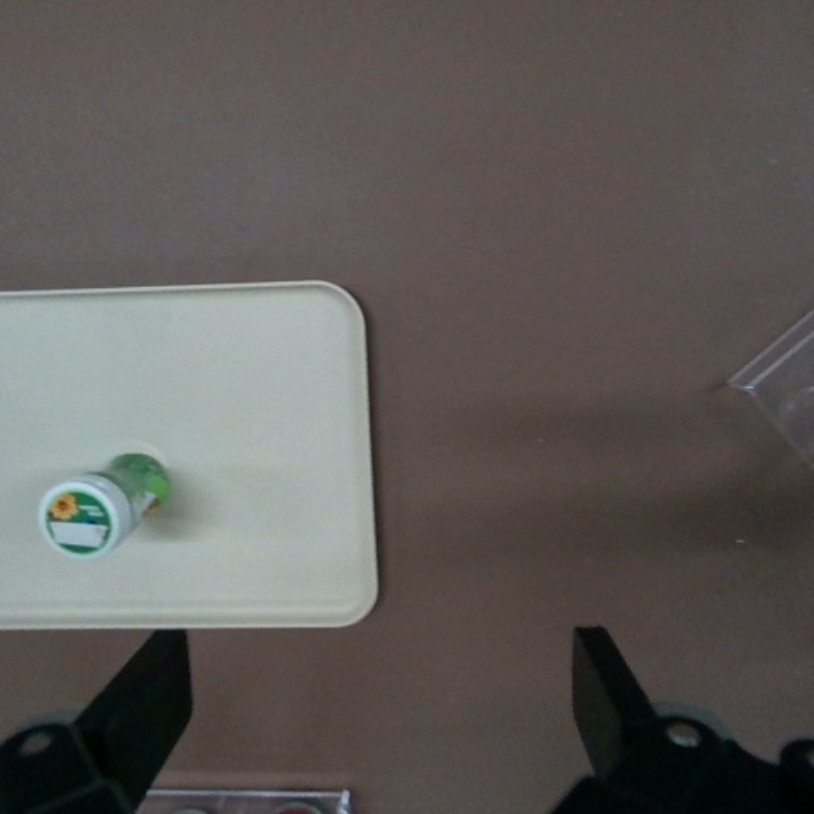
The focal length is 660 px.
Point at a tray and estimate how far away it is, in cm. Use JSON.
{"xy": [284, 390], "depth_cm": 48.8}
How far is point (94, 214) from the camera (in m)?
0.469
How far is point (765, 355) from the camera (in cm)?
47.6
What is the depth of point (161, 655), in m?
0.125
